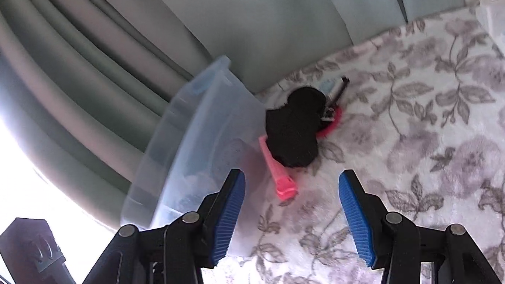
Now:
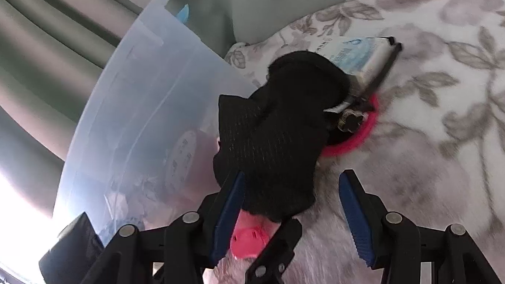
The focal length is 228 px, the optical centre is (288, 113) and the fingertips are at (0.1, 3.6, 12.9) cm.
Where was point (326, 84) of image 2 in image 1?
[316, 101]
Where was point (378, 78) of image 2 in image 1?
[338, 96]
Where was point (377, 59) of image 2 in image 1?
[337, 87]
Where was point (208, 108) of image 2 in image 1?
[247, 127]
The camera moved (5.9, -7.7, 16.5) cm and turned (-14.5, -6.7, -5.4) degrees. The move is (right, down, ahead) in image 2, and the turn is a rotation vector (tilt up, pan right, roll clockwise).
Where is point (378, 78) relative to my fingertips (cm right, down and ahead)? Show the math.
Same point in image 1: (338, 96)
Lens distortion: small
Corrected for the turn = (338, 96) rotated by (14.5, 6.7, 5.4) degrees = (375, 41)
Parallax in y = 41 - 78 = -37 px
Pixels from centre = 41 - 113 = -72 px
Depth = (focal length * move down - pixels from centre * move ahead) / parallax = (228 * (-7.7) - (-72) * 16.5) / (-37) = (-1755.6 - (-1188)) / (-37) = -567.6 / (-37) = 15.3 cm
Right of the camera: about 6.4 cm
Down from the camera: about -2.5 cm
Offset = (right, down, depth) - fingertips = (6.4, -2.5, 15.3) - (0.1, 3.6, 12.9) = (6.3, -6.1, 2.4) cm
Between the fingers? no
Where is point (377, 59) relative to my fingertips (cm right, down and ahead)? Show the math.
Same point in image 1: (337, 87)
Lens distortion: too large to triangulate
Depth by eye: about 14.9 cm
Right of the camera: about 6.3 cm
Down from the camera: about -3.8 cm
Offset = (right, down, depth) - fingertips = (6.3, -3.8, 14.9) - (0.1, 3.6, 12.9) = (6.2, -7.4, 2.0) cm
Between the fingers? no
